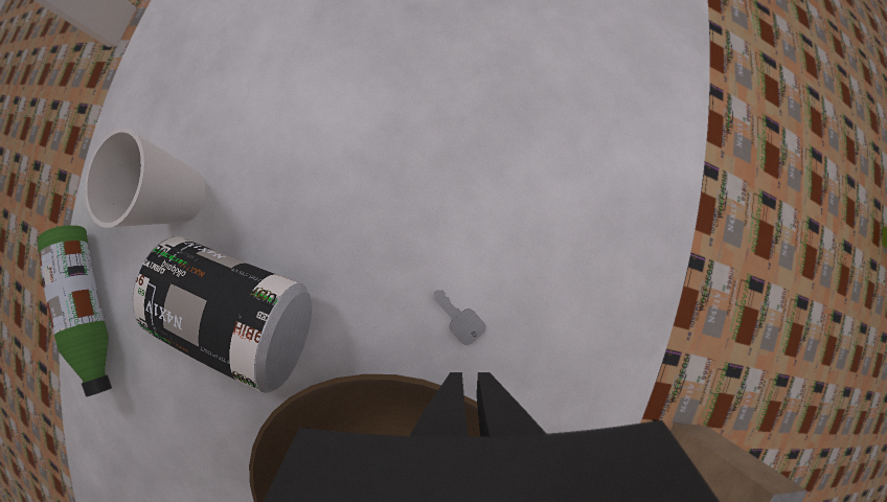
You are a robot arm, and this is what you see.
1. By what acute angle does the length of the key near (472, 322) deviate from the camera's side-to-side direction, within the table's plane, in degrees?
48
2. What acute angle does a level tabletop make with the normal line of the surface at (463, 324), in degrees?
90
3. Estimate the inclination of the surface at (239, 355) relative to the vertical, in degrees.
79
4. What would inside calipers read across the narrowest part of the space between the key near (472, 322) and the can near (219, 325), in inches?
3
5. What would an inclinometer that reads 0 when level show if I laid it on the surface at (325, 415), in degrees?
42
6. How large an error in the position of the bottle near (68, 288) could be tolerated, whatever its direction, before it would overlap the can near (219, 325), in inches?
4
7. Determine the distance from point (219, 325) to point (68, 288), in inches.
8
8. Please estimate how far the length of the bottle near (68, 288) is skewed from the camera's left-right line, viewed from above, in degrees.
71
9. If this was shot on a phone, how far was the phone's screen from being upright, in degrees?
88
